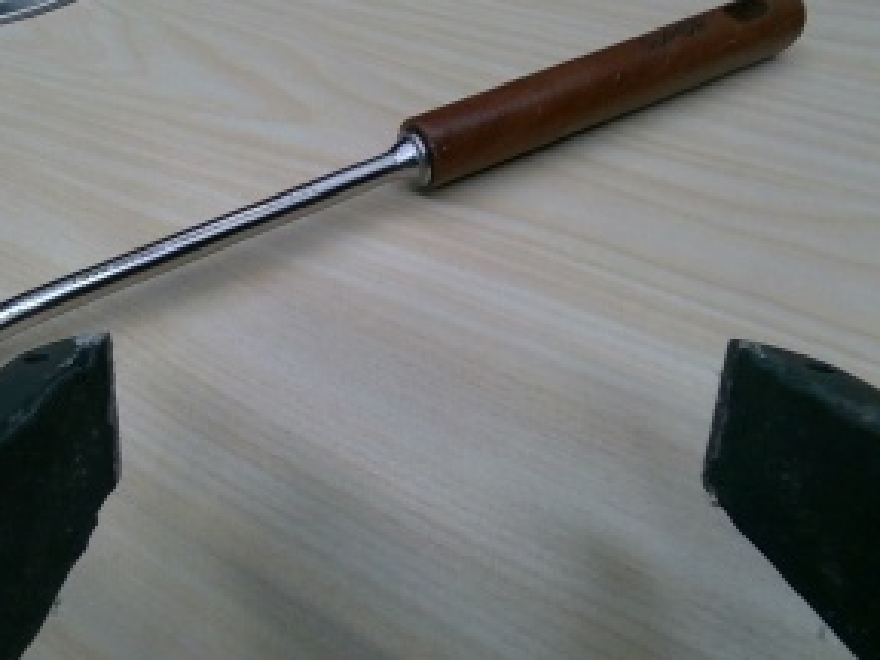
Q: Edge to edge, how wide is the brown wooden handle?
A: 1.7 cm
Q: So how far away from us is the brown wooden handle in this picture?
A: 16.0 cm
